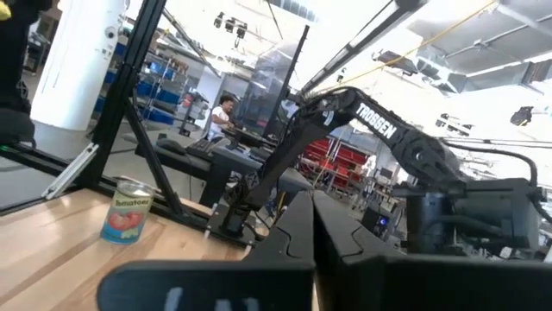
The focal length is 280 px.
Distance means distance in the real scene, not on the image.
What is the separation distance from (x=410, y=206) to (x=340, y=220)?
332mm

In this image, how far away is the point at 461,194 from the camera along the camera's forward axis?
1.071 feet

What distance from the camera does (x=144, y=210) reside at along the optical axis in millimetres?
521

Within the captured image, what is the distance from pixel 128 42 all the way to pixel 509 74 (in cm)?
445.6

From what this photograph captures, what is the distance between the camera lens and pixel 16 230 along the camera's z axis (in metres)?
0.434

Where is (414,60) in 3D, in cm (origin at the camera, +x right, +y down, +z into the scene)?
(189.8, -136.3, 392.5)

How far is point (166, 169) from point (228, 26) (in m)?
4.414

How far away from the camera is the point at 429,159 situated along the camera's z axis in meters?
0.356

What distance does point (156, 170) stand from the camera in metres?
0.681

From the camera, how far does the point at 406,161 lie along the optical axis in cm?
38.0

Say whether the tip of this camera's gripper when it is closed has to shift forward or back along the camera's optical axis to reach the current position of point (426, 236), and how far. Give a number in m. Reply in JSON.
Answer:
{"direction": "forward", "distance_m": 0.233}

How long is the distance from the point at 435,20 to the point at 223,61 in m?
3.336

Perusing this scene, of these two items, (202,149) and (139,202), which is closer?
(139,202)

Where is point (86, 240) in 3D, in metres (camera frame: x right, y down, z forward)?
(-0.334, 0.144, 0.479)

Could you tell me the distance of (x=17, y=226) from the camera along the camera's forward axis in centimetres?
44.3

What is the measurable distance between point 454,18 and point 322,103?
3.560 m

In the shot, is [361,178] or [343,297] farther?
[361,178]

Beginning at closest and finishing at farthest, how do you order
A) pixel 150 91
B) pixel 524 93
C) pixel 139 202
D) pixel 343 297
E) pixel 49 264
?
pixel 343 297 < pixel 49 264 < pixel 139 202 < pixel 524 93 < pixel 150 91

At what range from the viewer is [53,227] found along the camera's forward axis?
1.558ft

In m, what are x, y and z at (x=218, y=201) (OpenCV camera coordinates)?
(-0.253, 0.185, 1.158)

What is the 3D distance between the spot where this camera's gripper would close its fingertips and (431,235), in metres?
0.299

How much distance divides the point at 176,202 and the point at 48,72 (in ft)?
12.132

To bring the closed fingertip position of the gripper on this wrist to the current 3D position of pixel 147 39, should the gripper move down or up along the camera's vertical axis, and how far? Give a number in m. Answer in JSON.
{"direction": "up", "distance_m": 0.288}

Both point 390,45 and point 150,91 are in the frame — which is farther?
point 150,91

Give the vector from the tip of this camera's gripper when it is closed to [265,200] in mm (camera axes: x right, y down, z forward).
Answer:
(-46, 88, 569)

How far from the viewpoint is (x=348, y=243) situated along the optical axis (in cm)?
6.7

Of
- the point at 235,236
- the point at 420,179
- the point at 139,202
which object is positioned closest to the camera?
the point at 420,179
